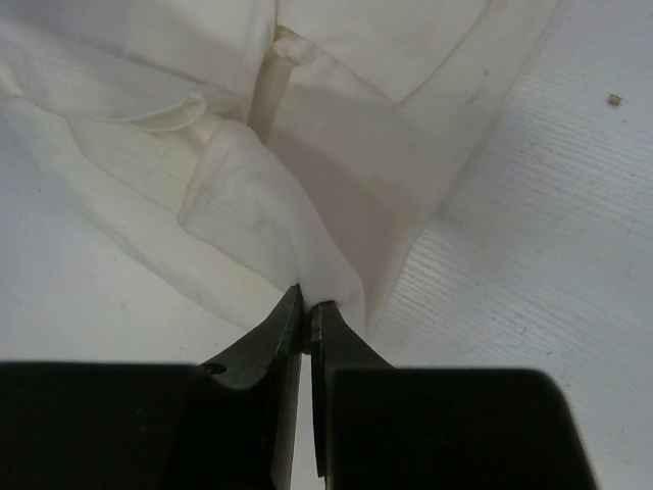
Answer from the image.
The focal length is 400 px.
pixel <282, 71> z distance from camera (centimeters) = 24.3
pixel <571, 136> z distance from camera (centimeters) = 19.9
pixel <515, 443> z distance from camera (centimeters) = 3.1
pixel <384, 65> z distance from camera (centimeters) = 22.1
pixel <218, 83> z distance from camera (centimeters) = 25.9
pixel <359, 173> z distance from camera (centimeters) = 24.2
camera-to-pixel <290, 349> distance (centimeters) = 8.8
